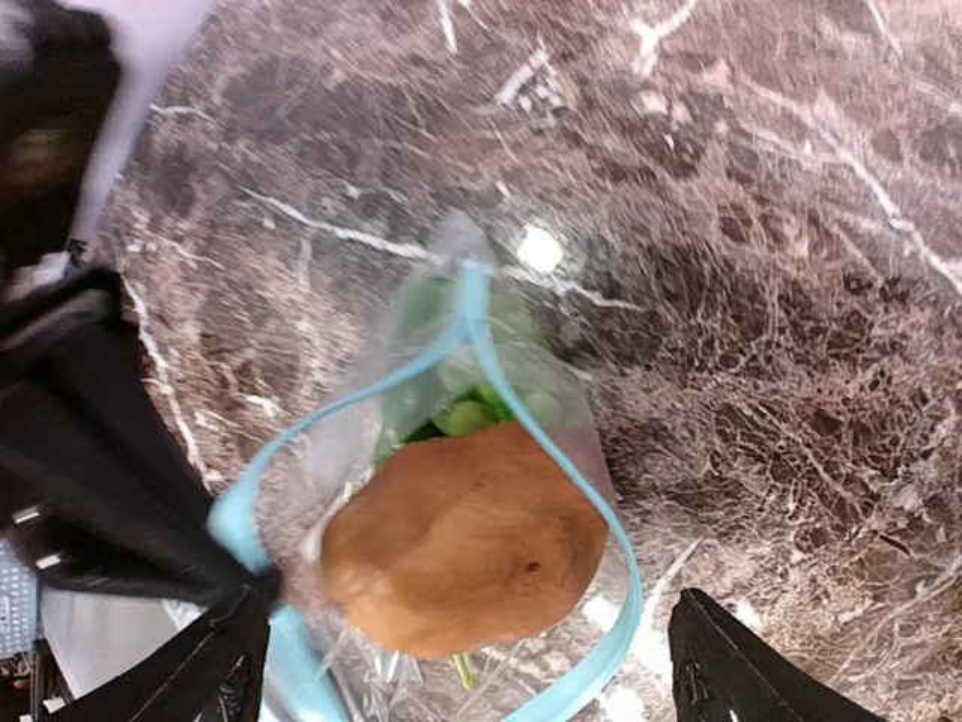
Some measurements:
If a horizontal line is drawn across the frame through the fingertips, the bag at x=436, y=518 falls above it.
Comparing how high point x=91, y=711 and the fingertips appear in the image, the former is lower.
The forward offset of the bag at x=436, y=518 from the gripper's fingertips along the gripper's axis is 1in.
